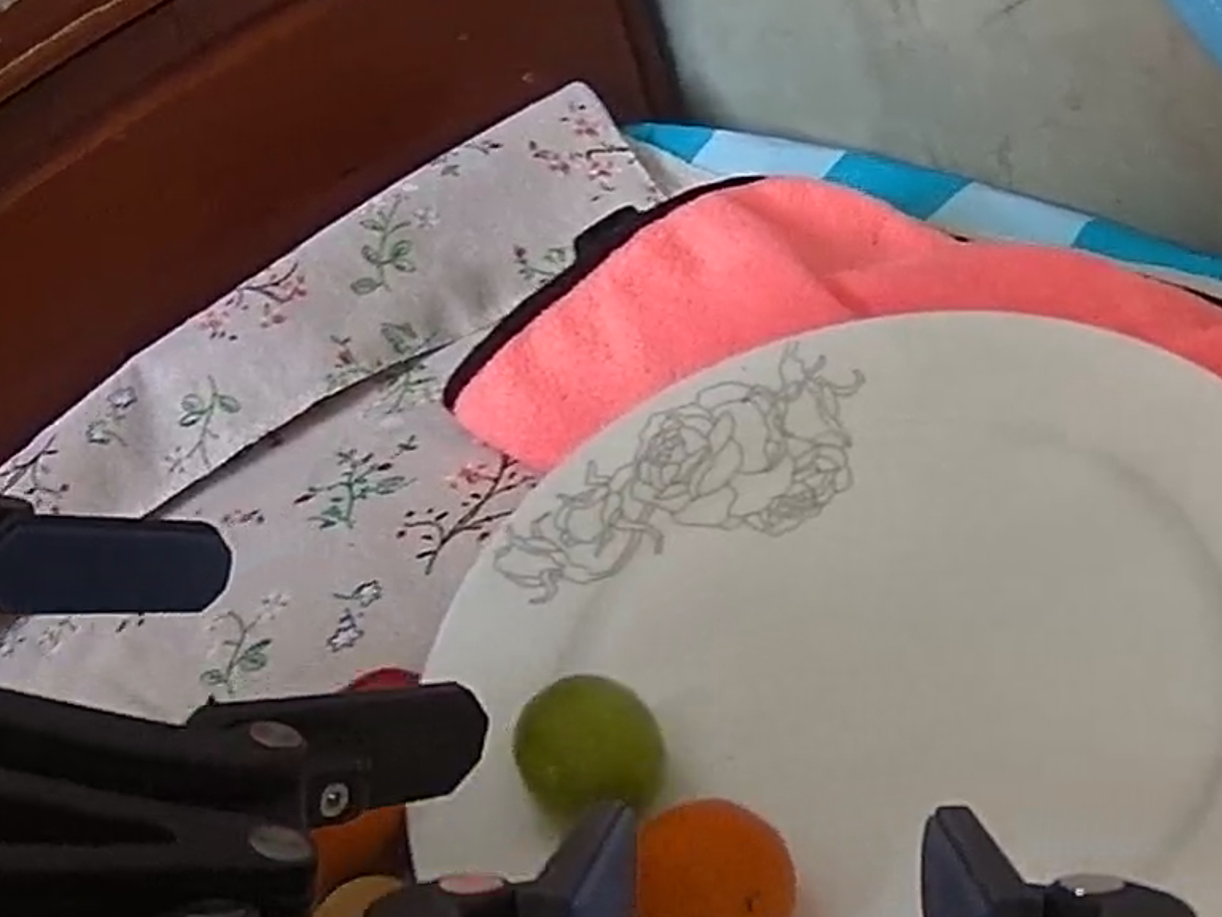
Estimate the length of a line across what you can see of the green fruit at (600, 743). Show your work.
Real size ≈ 3.0 cm
Edges: (514, 751), (662, 738)
Size in pixels = √((662 - 514)² + (751 - 738)²) = 149 px
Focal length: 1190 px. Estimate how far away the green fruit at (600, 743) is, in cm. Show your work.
Depth = focal length · real size / size in pixels = 1190 · 3.0 / 149 = 24.0 cm
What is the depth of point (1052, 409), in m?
0.27
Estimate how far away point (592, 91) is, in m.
0.48
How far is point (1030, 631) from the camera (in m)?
0.24
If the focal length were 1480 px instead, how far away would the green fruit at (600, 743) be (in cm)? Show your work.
Depth = focal length · real size / size in pixels = 1480 · 3.0 / 149 = 29.8 cm
